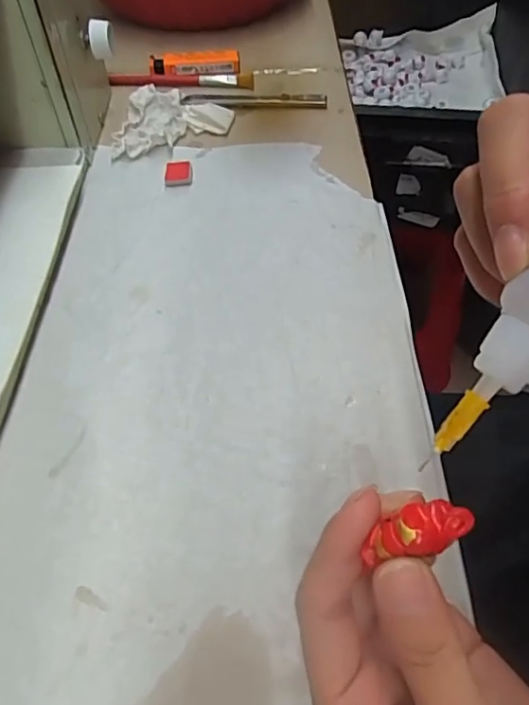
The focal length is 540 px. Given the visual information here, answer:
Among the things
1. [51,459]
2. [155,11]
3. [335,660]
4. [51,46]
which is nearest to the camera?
[335,660]

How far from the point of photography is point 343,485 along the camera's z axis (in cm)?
25.6

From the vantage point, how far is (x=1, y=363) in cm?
27.9

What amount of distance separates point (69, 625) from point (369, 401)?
0.16 metres

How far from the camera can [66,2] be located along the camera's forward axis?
35.7cm

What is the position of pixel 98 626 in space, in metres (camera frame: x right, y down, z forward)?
(-0.066, 0.108, 0.225)

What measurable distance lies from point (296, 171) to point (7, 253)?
0.20m

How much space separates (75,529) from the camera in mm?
246

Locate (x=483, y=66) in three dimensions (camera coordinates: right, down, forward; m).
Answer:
(0.392, -0.512, 0.937)

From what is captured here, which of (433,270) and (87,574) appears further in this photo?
(433,270)

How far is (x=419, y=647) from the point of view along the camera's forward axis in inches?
5.92

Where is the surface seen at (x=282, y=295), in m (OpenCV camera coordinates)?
(0.011, -0.034, 0.323)

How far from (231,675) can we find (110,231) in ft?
0.88

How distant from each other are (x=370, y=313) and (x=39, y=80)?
0.852ft

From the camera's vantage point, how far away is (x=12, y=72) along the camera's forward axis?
13.39 inches

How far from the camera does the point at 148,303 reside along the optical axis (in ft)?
1.05

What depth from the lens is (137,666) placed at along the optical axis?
218 mm

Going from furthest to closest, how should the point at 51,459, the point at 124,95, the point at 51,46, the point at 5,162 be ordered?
1. the point at 124,95
2. the point at 5,162
3. the point at 51,46
4. the point at 51,459

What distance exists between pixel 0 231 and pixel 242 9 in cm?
35.2

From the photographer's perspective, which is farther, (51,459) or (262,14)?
(262,14)

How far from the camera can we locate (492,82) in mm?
871

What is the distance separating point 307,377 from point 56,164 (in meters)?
0.23

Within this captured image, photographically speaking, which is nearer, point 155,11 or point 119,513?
point 119,513
